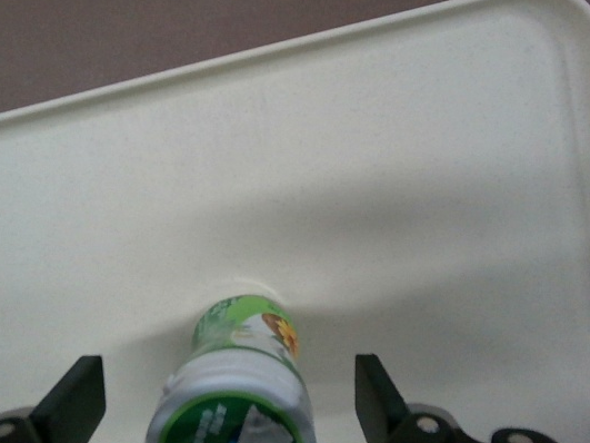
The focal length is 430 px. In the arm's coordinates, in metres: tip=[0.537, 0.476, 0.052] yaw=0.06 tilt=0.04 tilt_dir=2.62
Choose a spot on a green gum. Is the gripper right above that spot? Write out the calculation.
Green gum: at (232, 412)
Where the gripper would land: (231, 358)
Offset right in the image ≈ 0.004 m
Offset up in the image ≈ -0.004 m
Image right, in the arm's axes = (cos(yaw), sin(yaw)) = (cos(0.06), sin(0.06)) = (0.998, 0.060)
Image up, in the arm's axes = (-sin(yaw), cos(yaw)) = (-0.060, 0.998)
Move = offset right × image right + offset up × image up = 0.004 × (0.998, 0.060) + (-0.004) × (-0.060, 0.998) = (0.004, -0.004) m
Goal = tip + move = (0.537, 0.476) + (0.004, -0.004) = (0.541, 0.472) m
Length of the move = √(0.004² + (-0.004)²) = 0.006 m
Lined up (within 0.02 m)? 0.006 < 0.02, so yes
